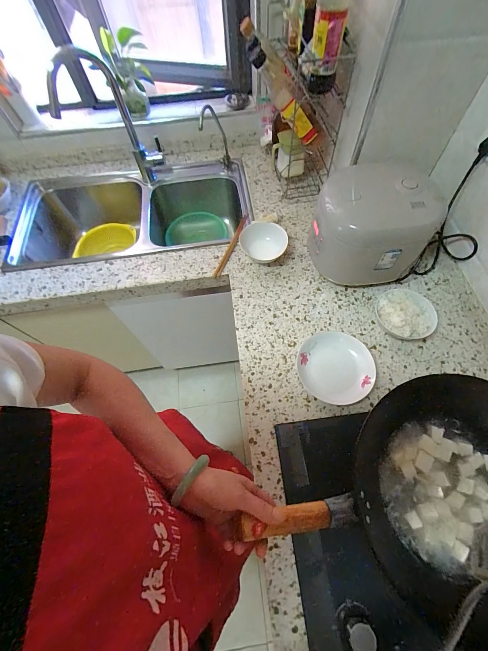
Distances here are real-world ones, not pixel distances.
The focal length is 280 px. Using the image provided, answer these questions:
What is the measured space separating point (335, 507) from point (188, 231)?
1.020 m

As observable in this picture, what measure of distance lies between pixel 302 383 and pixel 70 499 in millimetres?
494

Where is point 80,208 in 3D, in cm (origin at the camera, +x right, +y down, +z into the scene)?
(-62.4, -44.4, 110.1)

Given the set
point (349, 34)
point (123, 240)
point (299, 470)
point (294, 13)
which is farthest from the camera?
point (123, 240)

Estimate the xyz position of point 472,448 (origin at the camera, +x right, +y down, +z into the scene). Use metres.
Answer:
(0.393, 0.213, 0.455)

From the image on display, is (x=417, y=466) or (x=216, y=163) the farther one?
(x=216, y=163)

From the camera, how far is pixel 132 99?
0.902m

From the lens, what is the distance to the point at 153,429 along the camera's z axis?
1.204 feet

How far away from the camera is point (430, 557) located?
0.387 m

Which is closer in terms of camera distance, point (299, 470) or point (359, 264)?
point (299, 470)

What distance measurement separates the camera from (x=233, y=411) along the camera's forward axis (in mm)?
1342

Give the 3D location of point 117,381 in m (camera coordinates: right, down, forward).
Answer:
(-0.173, 0.079, 0.385)

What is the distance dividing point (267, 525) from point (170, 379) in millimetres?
1163

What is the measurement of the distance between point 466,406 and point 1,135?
1.459 metres

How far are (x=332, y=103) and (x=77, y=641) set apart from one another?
0.982 m

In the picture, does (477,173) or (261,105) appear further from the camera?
(261,105)

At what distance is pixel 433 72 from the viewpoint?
1.869 ft

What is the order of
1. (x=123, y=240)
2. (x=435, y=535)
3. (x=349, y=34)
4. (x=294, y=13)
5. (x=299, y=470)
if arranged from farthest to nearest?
(x=123, y=240), (x=294, y=13), (x=349, y=34), (x=299, y=470), (x=435, y=535)

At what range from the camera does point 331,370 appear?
0.618 metres

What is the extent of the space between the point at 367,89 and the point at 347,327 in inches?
21.20

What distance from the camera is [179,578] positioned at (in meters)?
0.265

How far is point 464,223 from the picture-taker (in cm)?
67.9

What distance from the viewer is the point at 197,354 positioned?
4.190ft
